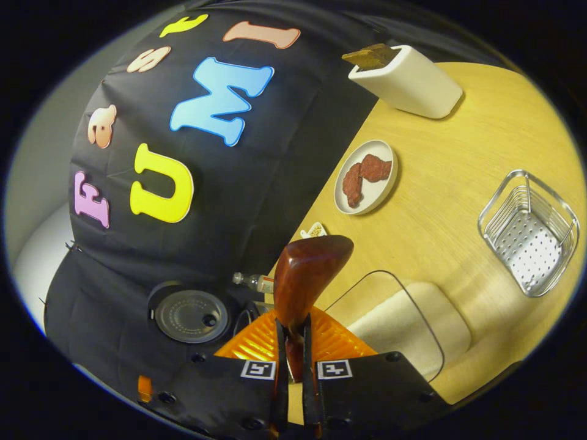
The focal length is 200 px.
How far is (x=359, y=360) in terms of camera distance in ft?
0.201

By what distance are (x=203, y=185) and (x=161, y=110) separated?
437 mm

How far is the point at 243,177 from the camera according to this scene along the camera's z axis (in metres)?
0.715

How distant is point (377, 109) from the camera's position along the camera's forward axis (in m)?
0.493

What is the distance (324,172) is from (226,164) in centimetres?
37.5

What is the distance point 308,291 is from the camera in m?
0.089

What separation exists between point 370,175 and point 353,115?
1.319 feet

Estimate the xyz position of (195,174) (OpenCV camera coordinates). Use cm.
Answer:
(-38.2, -20.4, 68.5)

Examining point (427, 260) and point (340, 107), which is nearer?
point (427, 260)

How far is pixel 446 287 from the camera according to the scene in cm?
18.1

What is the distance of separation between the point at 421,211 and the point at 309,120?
1.822 ft

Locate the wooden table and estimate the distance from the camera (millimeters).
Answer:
(452, 159), 224 millimeters

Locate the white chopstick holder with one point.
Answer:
(409, 79)

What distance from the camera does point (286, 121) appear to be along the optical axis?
62.7cm

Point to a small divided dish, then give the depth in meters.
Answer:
(315, 231), 0.591 meters

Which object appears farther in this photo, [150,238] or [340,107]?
[150,238]

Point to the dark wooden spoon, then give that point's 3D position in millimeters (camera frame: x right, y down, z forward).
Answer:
(309,272), at (7, 26, 84)

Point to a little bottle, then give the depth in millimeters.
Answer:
(254, 282), 564 millimeters

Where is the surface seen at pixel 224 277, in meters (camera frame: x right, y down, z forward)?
(-0.361, 0.339, 0.938)

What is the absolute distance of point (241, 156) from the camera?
0.674 m

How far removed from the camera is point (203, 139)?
0.627 meters

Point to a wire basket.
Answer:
[529,232]

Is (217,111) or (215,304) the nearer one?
(215,304)
